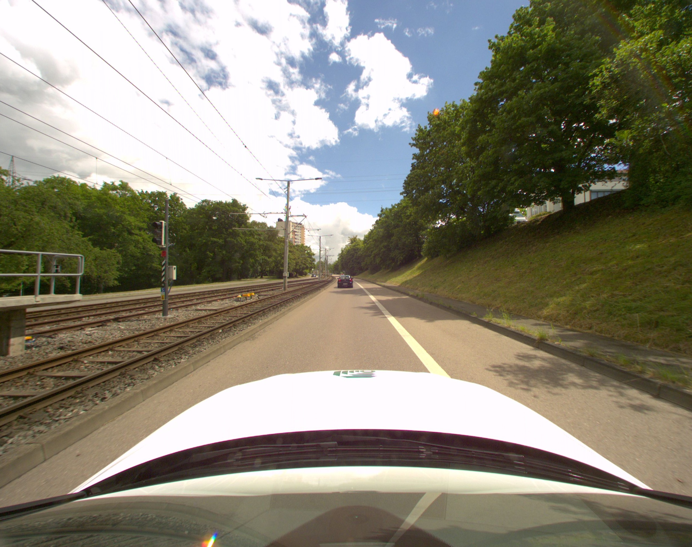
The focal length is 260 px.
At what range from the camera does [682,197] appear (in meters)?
8.61

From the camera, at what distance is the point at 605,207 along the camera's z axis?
1313 centimetres

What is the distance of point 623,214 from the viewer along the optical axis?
445 inches

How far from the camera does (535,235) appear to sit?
52.5ft

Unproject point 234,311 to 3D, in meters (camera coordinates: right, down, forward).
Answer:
(-5.01, 1.69, 11.17)

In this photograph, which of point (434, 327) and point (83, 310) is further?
point (83, 310)

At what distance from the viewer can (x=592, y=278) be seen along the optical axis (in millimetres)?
7392

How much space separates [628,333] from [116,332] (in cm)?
1208

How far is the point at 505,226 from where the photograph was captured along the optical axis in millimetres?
23331

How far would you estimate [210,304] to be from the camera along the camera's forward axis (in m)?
13.9

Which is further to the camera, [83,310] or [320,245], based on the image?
[320,245]

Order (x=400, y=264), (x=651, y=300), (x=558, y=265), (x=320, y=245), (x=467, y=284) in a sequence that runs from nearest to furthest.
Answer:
(x=651, y=300)
(x=558, y=265)
(x=467, y=284)
(x=400, y=264)
(x=320, y=245)

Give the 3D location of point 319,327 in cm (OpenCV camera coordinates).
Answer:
(-89, 158, 744)

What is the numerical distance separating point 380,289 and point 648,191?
17820mm

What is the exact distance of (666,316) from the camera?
4744mm

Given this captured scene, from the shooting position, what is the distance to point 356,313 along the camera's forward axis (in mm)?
10175

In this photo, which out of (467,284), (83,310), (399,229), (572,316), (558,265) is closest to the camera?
(572,316)

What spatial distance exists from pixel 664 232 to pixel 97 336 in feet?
54.0

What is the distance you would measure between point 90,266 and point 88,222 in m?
25.4

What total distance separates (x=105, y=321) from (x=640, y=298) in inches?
567

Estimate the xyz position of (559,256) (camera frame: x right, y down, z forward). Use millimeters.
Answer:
(8561, -636, 10601)

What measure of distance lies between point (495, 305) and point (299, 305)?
8.38m

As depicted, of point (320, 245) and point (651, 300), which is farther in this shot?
point (320, 245)
